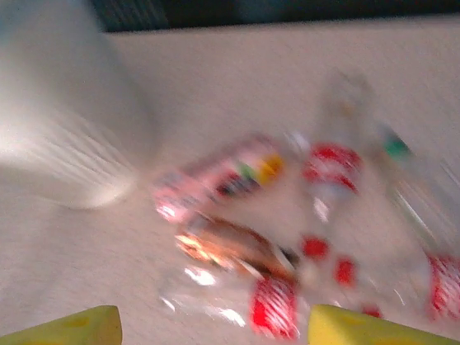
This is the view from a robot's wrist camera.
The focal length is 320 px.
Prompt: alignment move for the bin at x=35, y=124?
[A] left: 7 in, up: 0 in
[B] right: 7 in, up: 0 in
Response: [A] left: 7 in, up: 0 in

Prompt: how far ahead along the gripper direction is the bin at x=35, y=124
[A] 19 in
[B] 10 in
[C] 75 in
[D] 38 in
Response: [B] 10 in

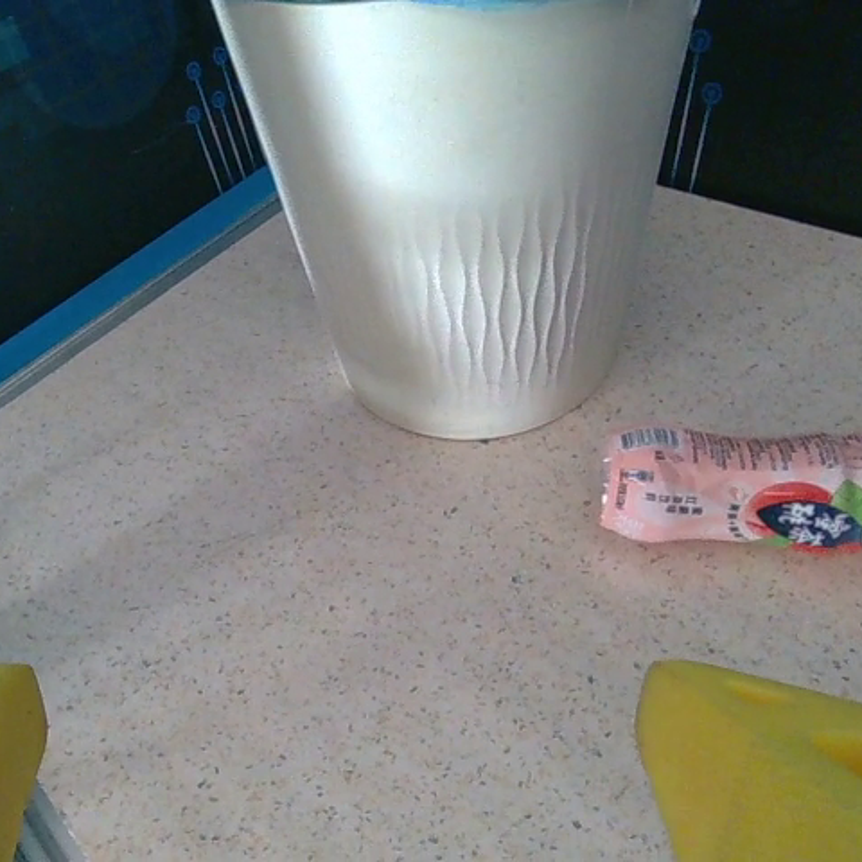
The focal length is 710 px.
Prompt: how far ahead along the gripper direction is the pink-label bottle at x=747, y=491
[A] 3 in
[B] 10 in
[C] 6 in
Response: [B] 10 in

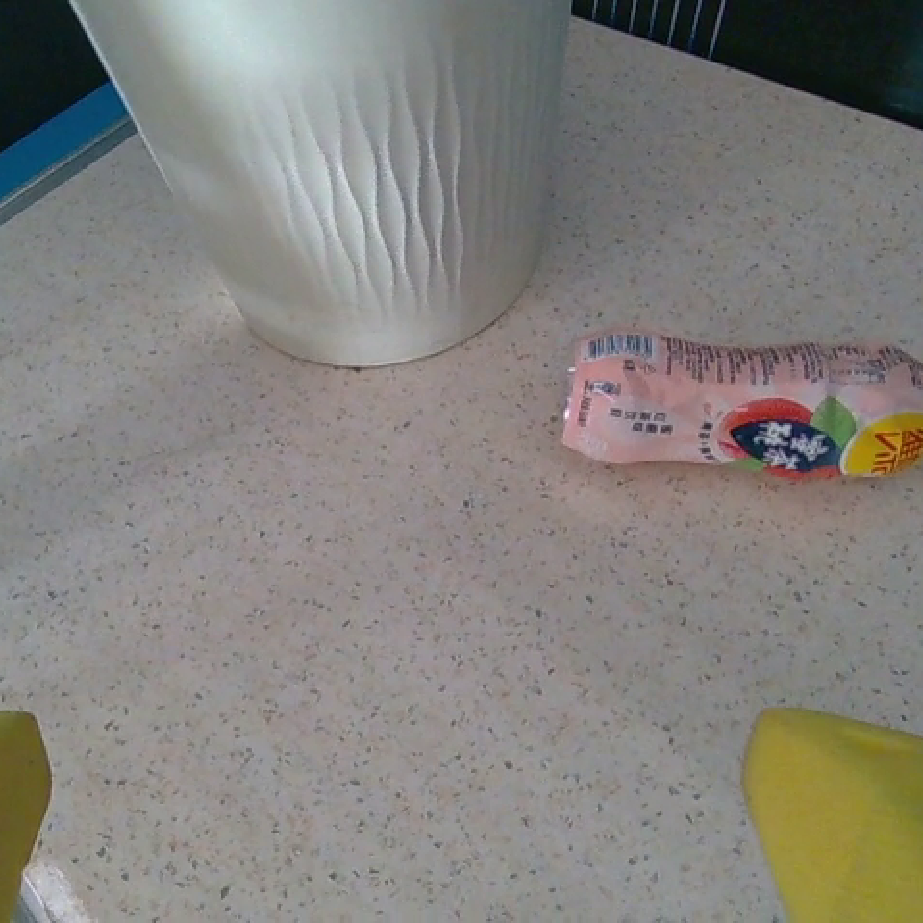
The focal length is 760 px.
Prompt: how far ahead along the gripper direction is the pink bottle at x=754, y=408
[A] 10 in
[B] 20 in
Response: [A] 10 in

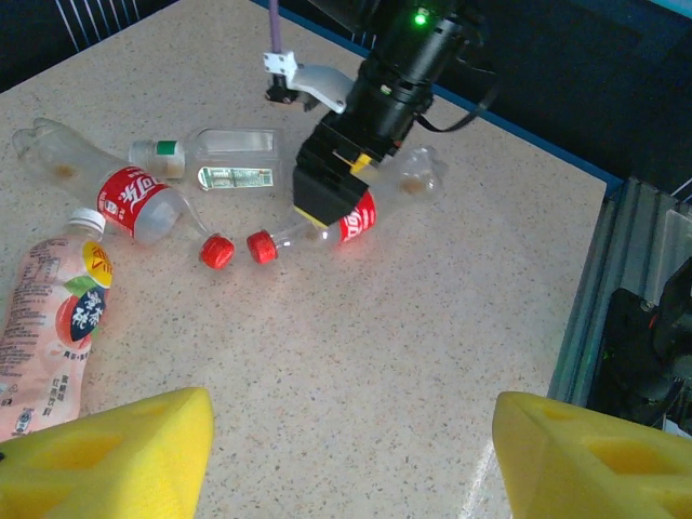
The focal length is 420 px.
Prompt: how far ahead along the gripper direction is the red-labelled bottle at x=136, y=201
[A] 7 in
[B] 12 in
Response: [B] 12 in

